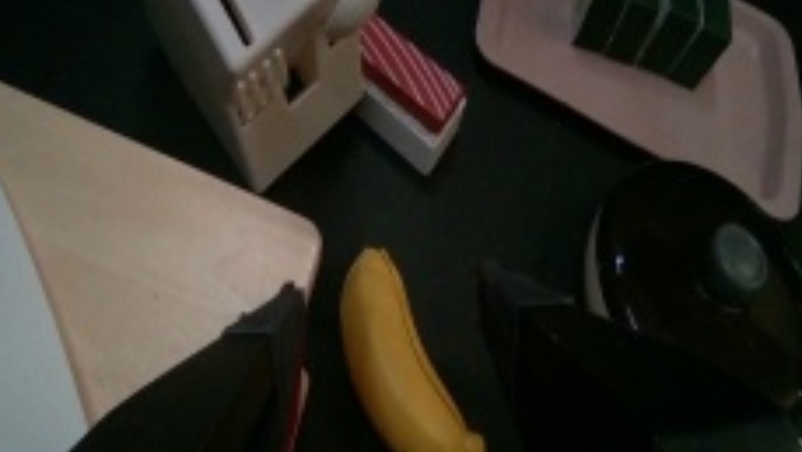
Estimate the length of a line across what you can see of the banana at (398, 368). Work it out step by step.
True size ≈ 3.4 cm
Edge pixels: (355, 391), (427, 354)
Apparent size = √((427 − 355)² + (391 − 354)²) = 81 px
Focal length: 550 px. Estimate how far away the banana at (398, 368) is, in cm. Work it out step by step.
Distance from the camera = focal length × true size ÷ apparent size = 550 × 3.4 ÷ 81 = 23.1 cm
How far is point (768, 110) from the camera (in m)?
0.386
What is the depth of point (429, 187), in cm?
31.8
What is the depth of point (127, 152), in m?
0.162
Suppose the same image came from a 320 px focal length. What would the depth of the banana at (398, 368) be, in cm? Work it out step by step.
Distance from the camera = focal length × true size ÷ apparent size = 320 × 3.4 ÷ 81 = 13.4 cm
